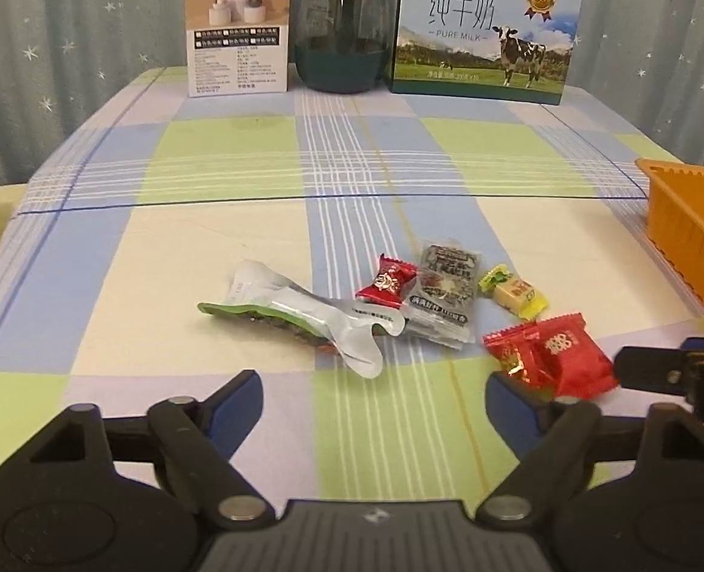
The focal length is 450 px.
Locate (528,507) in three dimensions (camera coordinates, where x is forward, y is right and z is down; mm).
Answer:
(59, 26, 34)

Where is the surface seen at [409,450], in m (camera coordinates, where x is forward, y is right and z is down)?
(0.211, 0.027, 0.081)

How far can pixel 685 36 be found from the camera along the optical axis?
74.7cm

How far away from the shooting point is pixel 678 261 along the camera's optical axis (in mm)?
320

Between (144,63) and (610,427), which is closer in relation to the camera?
(610,427)

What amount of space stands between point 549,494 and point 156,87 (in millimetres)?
679

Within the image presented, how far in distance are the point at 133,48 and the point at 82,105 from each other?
0.162 m

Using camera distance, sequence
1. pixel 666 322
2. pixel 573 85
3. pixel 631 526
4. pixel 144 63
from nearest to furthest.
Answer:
pixel 631 526, pixel 666 322, pixel 144 63, pixel 573 85

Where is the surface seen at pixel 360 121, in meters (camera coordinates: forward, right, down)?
(0.492, 0.008, -0.187)

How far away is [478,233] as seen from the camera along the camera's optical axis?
0.349 metres

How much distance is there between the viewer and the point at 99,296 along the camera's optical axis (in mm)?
272

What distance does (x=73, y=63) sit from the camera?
67.0 centimetres

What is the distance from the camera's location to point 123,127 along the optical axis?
1.516 ft

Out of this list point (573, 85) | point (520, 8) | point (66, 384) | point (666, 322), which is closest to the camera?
point (66, 384)

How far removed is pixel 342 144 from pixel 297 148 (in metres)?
0.046

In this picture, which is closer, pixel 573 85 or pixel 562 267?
pixel 562 267

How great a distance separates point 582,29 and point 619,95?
0.642 ft

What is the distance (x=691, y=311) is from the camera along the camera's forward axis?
291mm

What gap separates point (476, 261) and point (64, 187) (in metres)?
0.373

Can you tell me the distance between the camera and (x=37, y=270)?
0.285 metres

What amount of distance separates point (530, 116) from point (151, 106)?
0.510m

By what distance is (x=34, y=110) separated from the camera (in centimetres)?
69.8

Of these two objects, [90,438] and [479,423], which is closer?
[90,438]
